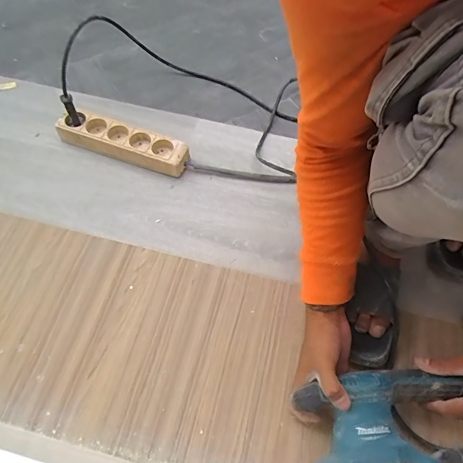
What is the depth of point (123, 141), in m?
0.671
